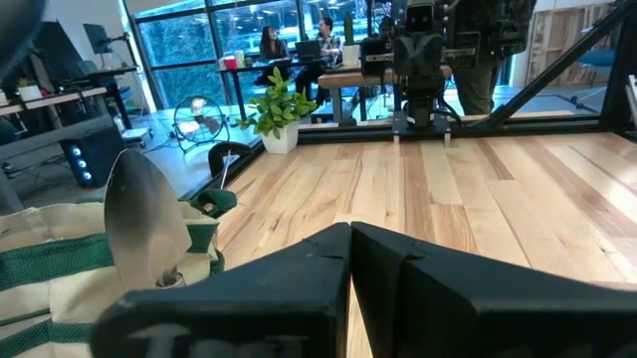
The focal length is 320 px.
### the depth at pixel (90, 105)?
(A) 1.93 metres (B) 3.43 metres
B

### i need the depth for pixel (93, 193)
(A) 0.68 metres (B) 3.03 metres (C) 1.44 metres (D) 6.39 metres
B

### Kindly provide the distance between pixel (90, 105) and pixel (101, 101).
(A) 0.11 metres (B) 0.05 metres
A

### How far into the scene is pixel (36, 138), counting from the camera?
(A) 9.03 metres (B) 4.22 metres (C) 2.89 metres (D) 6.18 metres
C

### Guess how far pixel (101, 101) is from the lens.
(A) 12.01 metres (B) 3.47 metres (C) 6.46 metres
B

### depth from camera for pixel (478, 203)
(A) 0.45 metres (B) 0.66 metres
A

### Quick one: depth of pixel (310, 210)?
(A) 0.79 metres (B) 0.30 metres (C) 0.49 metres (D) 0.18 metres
C

